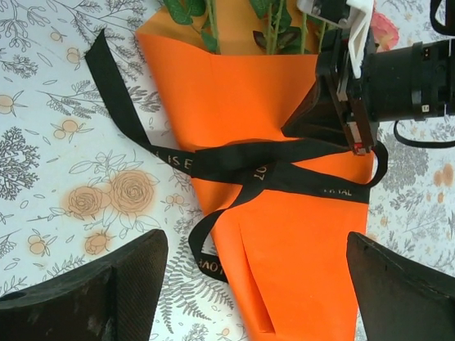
How far ahead, along the approach direction, is the black ribbon near (259,165) from the gripper fingers?
=> around 0.159 metres
How far ahead, along the approach direction, is the orange paper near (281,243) from the gripper fingers?
=> around 0.109 metres
How far ahead, along the approach direction, is the flower stem near (278,14) from the gripper fingers?
=> around 0.323 metres
